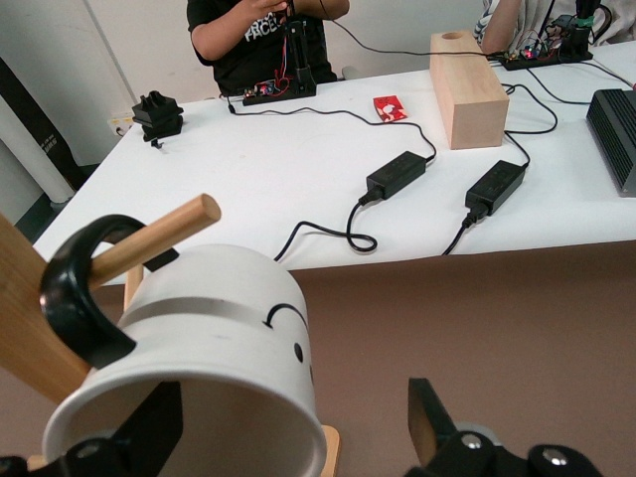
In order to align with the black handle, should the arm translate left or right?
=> left
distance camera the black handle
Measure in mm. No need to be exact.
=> 118
